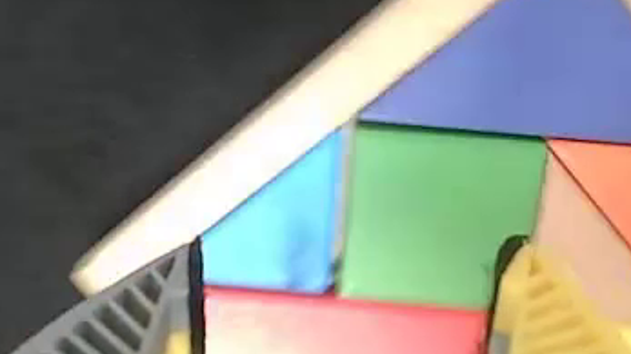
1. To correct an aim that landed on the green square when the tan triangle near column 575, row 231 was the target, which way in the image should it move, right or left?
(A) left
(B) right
(B)
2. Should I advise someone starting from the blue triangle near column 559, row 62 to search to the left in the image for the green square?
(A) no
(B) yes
(B)
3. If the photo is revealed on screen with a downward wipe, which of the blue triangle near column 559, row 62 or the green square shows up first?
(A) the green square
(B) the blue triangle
(B)
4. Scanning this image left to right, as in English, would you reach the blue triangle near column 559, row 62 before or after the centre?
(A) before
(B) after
(B)
